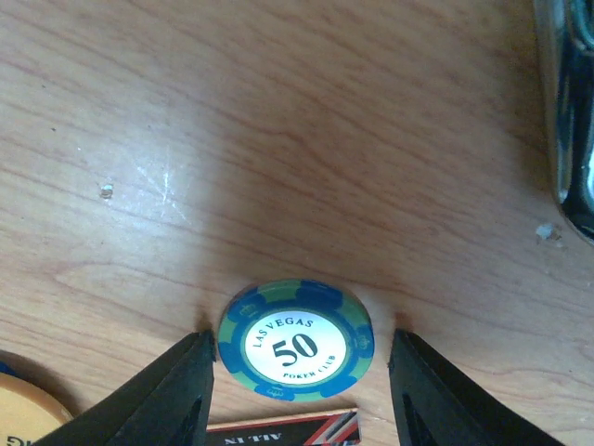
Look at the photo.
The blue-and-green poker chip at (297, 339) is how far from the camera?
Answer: about 0.09 metres
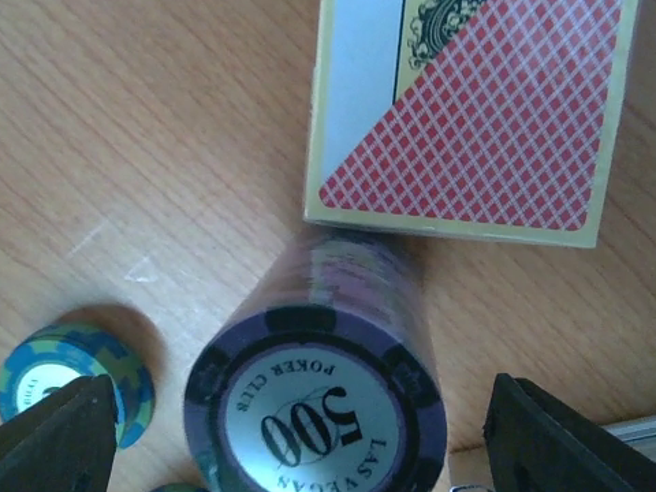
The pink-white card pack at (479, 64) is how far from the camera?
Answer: about 0.11 metres
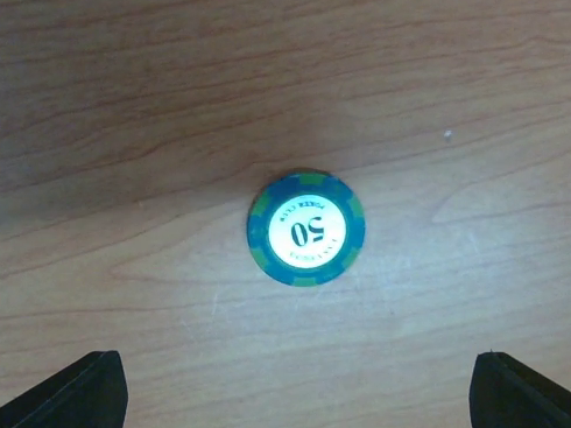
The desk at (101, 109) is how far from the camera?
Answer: about 0.14 metres
